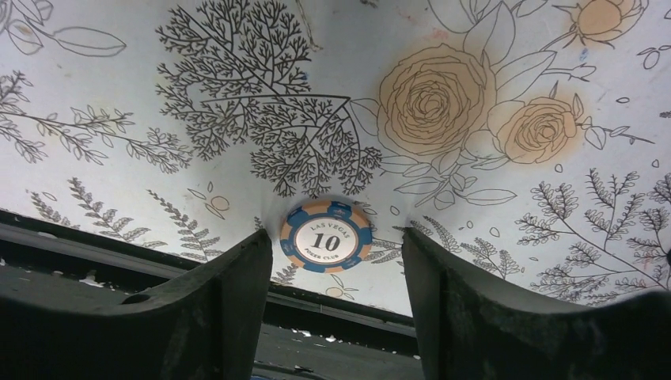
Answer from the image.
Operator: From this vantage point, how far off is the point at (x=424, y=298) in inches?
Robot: It's roughly 4.3 inches from the lens.
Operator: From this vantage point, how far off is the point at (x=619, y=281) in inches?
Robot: It's roughly 6.8 inches from the lens.
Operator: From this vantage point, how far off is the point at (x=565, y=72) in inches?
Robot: It's roughly 4.4 inches from the lens.
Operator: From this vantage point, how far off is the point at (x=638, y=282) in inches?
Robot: It's roughly 6.8 inches from the lens.
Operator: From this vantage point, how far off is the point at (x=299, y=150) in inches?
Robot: It's roughly 5.0 inches from the lens.
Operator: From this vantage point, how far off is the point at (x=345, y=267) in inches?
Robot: It's roughly 6.3 inches from the lens.
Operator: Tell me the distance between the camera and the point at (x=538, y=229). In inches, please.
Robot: The depth is 5.9 inches.
